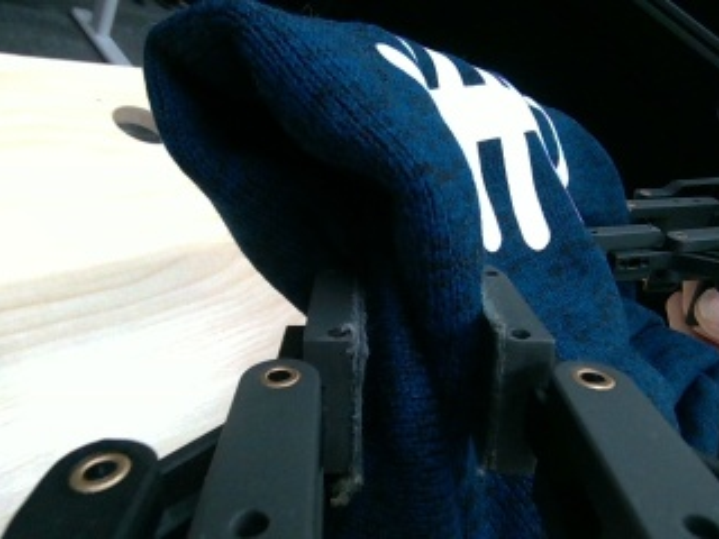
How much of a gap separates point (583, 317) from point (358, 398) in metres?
0.104

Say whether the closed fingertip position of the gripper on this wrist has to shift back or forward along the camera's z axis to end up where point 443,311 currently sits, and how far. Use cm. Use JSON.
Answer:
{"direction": "back", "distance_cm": 3.0}

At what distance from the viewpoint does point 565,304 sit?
15.0 centimetres

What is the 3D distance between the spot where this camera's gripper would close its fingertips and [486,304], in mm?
30

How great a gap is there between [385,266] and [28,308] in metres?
0.253

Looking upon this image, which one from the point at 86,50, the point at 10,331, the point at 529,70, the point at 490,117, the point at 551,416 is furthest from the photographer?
the point at 86,50

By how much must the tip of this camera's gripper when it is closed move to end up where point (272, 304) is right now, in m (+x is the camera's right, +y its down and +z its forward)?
(-0.074, 0.018, 0.247)

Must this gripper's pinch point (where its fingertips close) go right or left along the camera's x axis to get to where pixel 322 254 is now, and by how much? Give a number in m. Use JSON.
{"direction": "left", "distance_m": 0.018}

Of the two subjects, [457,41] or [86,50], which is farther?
[86,50]

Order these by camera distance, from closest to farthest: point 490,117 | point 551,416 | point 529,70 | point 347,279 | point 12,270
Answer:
point 551,416
point 347,279
point 490,117
point 12,270
point 529,70

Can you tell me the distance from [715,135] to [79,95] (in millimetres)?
1170

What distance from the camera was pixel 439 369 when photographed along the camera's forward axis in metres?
0.085

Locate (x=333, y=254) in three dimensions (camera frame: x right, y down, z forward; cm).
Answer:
(-0.5, -0.3, 10.2)

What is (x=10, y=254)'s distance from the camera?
0.912ft

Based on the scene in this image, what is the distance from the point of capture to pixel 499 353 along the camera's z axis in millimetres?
75

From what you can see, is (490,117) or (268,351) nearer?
(490,117)

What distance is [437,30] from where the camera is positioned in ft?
4.553

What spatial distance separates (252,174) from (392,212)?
0.029 metres

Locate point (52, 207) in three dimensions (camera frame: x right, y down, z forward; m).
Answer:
(-0.198, -0.040, 0.314)

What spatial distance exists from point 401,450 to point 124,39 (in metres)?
2.139

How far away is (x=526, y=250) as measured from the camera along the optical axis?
0.483 ft

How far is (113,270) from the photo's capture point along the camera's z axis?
0.308 m

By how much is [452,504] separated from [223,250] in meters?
0.315

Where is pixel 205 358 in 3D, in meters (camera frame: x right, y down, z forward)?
(-0.095, 0.055, 0.301)

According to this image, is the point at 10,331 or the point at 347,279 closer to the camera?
the point at 347,279

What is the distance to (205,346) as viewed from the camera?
307 mm

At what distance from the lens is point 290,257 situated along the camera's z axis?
0.339 feet
